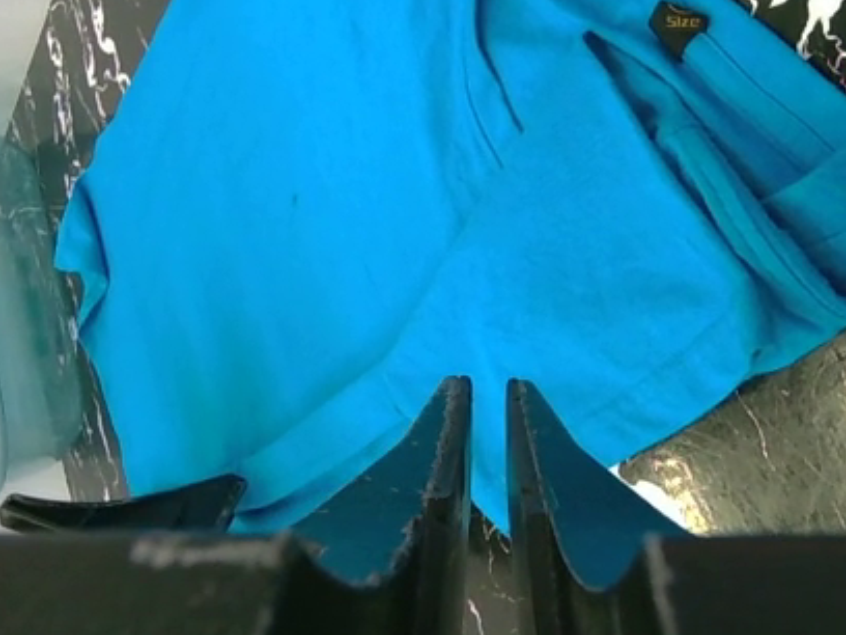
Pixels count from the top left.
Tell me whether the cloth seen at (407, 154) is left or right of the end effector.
Left.

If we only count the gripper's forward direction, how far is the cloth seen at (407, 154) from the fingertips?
193 millimetres.

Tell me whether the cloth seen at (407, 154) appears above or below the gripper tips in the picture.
Above.

